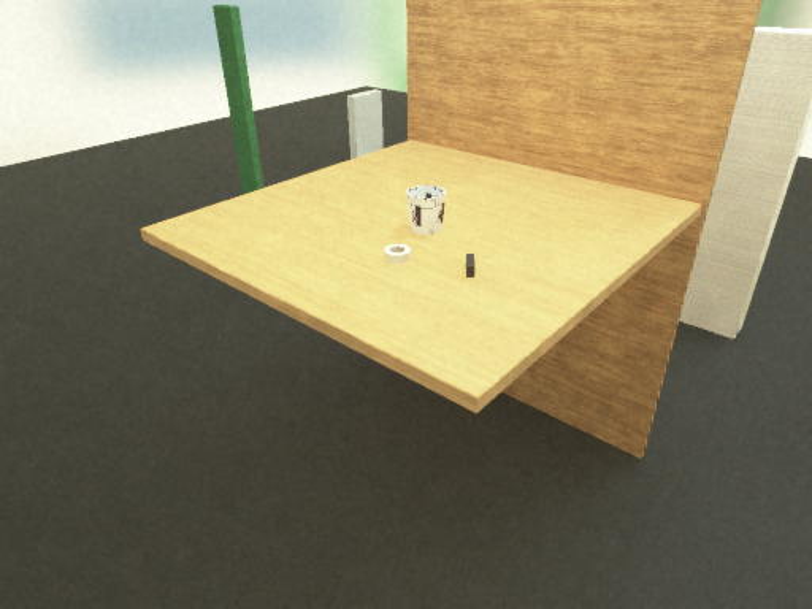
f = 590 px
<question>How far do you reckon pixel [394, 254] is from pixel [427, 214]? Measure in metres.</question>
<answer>0.151 m</answer>
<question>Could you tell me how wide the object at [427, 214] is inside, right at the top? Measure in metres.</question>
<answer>0.081 m</answer>
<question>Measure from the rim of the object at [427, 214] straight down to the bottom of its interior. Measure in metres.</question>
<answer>0.082 m</answer>
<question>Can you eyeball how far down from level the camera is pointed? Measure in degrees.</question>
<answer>31 deg</answer>
